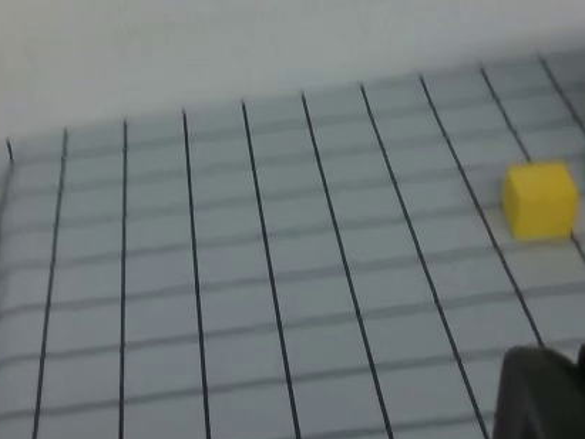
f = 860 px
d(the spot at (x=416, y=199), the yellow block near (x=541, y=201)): 96 millimetres.
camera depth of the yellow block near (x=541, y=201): 608 millimetres.
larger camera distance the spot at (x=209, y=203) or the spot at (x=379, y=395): The spot at (x=209, y=203).
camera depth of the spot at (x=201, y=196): 682 millimetres.
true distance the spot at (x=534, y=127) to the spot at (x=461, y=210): 126 millimetres.
